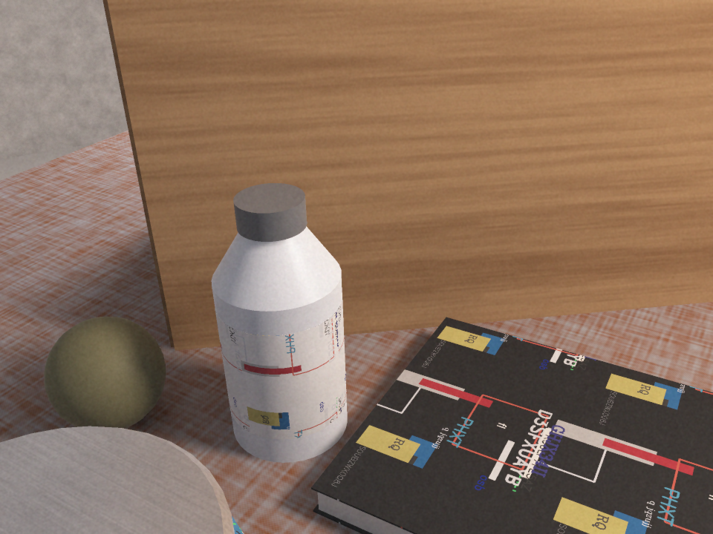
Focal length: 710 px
measured depth of the bottle near x=281, y=328: 30 centimetres.
depth of the ball near x=105, y=373: 32 centimetres.
the spot at x=195, y=328 depth from viewpoint: 41 centimetres.
nearer to lens (the spot at x=36, y=387 / the spot at x=119, y=510): The spot at x=119, y=510.
distance from camera to the spot at x=57, y=393: 33 centimetres.
d(the bottle near x=281, y=328, the ball near x=105, y=373): 9 centimetres.
viewer distance to the spot at x=37, y=371: 40 centimetres.
